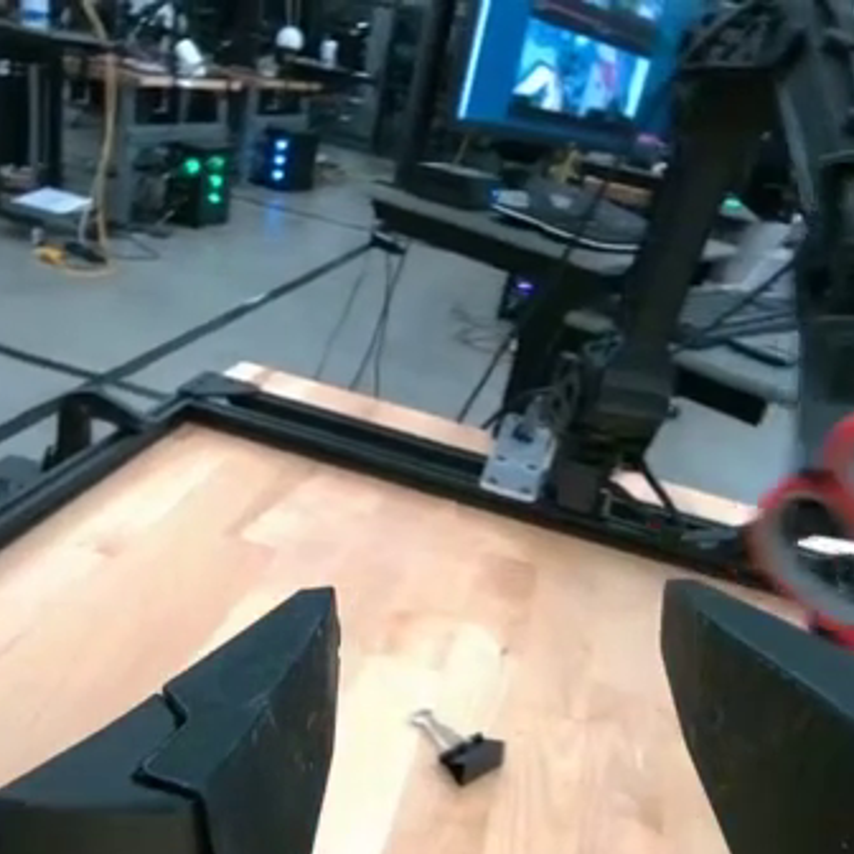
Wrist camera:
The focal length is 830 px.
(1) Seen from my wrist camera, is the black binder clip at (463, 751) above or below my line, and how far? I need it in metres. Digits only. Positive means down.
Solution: 0.245
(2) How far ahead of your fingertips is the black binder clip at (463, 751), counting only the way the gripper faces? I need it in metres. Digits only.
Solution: 0.273
